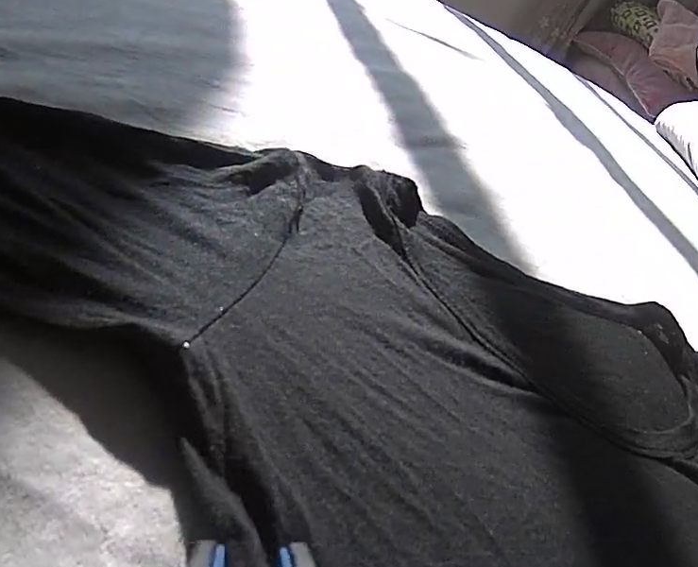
Q1. In this picture, how far from the camera is pixel (x=202, y=228)? Answer in cm.
A1. 25.5 centimetres

Q2. depth of pixel (x=614, y=87)
Answer in cm.
A2. 186.4 centimetres

Q3. How far would I have to move to get from pixel (x=279, y=330) to pixel (x=227, y=118) in a straight line? Answer in cm.
A3. 17.2 centimetres

Q4. Compare the depth of pixel (x=615, y=405) and pixel (x=158, y=42). Which is farther?
A4. Pixel (x=158, y=42)

Q5. Determine whether pixel (x=227, y=118) is positioned farther from the camera than pixel (x=126, y=474). (yes/no)
A5. Yes

Q6. Distance of pixel (x=279, y=330) from camera < 11 centimetres? (yes/no)
A6. No

